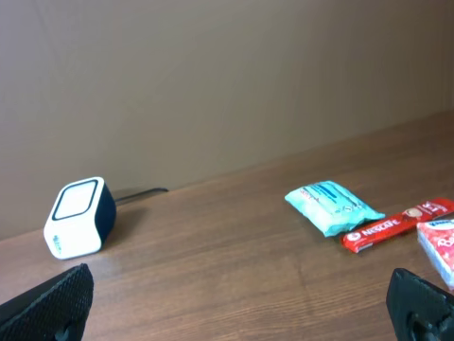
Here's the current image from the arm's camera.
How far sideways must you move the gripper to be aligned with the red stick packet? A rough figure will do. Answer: 18 cm right
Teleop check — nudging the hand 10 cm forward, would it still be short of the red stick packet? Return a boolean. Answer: true
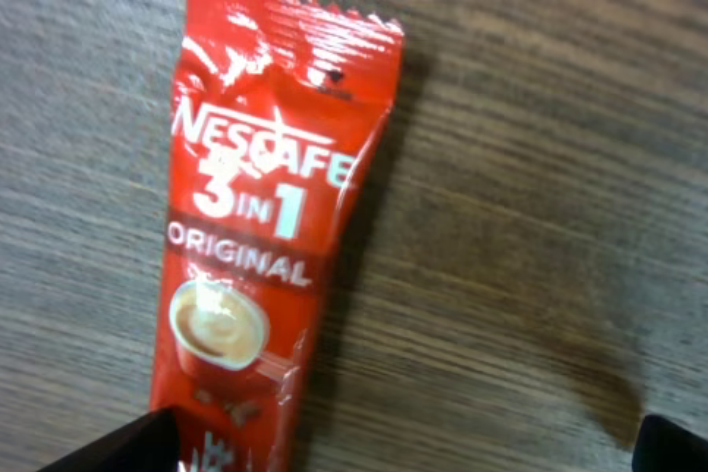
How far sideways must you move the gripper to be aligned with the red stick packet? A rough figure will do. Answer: 2 cm left
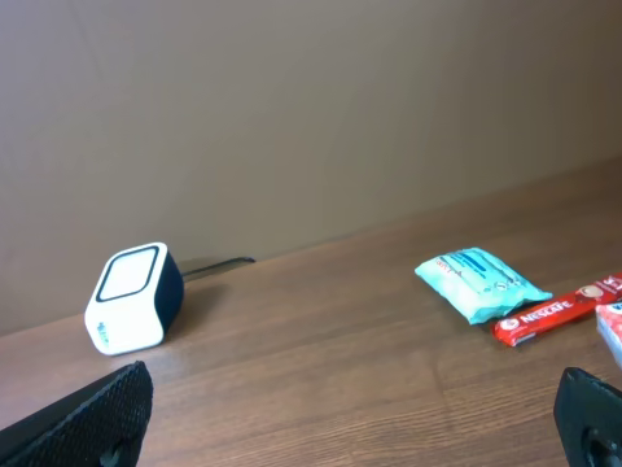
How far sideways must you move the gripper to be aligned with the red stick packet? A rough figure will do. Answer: 17 cm right
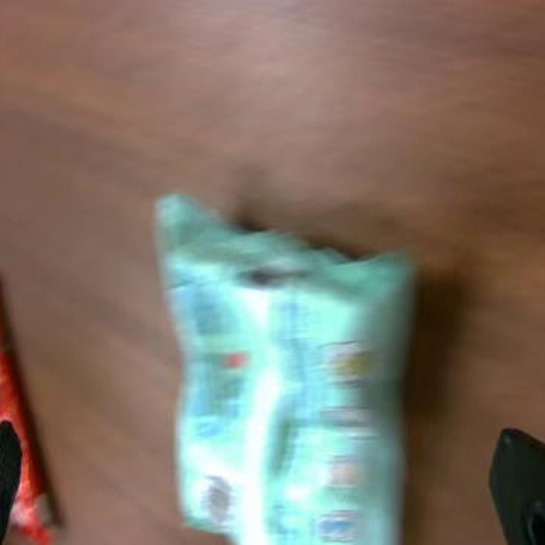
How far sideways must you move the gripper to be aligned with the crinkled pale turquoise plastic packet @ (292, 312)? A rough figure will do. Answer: 1 cm right
